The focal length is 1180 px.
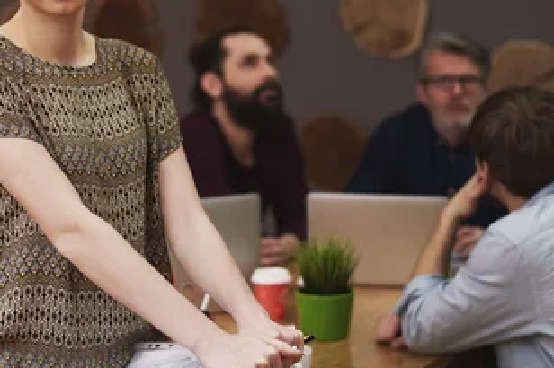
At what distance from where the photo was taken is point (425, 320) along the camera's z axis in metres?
2.21

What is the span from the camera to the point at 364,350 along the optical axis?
226 centimetres

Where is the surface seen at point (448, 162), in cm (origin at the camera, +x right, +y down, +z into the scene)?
(51, -6, 353)

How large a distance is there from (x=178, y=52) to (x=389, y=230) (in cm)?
226

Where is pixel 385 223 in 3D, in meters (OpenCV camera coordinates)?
(0.25, 0.09, 2.70)

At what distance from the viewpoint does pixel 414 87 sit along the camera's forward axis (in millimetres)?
4357

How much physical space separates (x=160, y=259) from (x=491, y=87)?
2.83 meters

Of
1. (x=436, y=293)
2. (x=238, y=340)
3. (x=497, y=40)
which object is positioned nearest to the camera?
(x=238, y=340)

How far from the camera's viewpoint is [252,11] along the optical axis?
4.58 metres

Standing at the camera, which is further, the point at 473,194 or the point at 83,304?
the point at 473,194

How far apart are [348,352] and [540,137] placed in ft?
1.77

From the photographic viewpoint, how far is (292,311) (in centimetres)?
252

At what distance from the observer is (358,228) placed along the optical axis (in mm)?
2703

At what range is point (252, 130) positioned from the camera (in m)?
3.49

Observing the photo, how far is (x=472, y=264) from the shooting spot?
2.18 meters

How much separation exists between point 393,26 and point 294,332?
311 cm

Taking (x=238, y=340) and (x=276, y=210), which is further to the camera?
(x=276, y=210)

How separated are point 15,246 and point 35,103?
17 cm

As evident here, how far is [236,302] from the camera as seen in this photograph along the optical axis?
142cm

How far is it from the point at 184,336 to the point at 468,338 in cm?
102

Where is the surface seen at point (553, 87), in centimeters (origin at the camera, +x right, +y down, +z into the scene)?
(95, -34, 411)

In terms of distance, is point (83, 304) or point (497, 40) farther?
point (497, 40)

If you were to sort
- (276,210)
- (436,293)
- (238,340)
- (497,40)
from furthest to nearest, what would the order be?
(497,40) → (276,210) → (436,293) → (238,340)
